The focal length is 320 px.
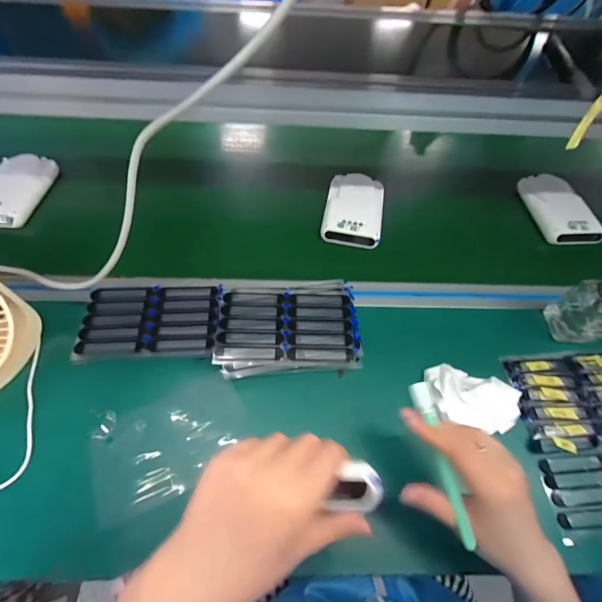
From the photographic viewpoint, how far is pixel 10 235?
19.96 inches

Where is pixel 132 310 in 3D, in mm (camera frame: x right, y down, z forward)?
(-219, 12, 421)

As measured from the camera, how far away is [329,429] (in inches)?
26.40

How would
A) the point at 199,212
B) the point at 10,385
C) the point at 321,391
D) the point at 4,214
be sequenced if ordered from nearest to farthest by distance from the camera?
the point at 10,385 < the point at 4,214 < the point at 321,391 < the point at 199,212

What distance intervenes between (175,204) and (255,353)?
0.51 metres

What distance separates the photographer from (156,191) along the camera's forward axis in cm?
71.5

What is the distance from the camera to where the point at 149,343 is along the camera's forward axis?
0.40 meters

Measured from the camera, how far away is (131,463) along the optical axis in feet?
1.19

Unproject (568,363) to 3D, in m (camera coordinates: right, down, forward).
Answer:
(0.340, 0.079, 0.411)

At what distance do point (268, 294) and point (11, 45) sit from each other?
0.71m

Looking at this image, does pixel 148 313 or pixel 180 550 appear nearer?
pixel 180 550

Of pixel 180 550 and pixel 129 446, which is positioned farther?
pixel 129 446

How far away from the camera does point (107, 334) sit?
0.40m

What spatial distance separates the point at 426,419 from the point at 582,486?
23.5cm

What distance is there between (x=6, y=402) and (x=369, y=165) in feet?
2.92

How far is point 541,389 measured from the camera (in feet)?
1.31

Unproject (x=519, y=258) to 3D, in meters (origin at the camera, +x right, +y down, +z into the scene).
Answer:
(0.422, -0.083, 0.626)

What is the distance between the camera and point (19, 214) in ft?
1.64

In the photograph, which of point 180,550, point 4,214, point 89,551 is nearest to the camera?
point 180,550

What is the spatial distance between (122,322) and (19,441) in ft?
0.52

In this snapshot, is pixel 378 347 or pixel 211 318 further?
pixel 378 347

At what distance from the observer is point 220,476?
196 millimetres

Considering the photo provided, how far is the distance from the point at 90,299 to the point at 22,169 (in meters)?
0.32
